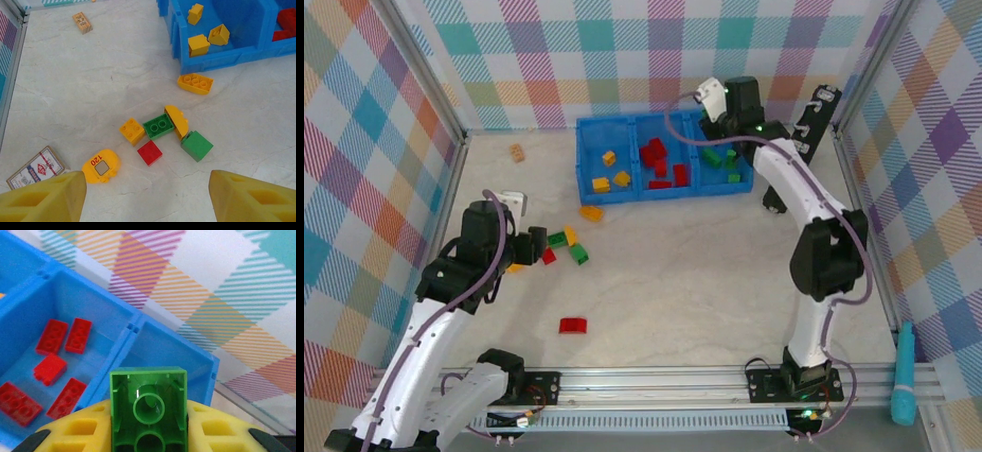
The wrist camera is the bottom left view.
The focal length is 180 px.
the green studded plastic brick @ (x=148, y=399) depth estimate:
8.5cm
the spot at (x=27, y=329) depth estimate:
28.1cm
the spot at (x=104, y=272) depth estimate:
37.1cm
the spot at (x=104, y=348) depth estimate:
35.9cm
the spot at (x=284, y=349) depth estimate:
30.7cm
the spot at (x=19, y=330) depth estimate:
26.4cm
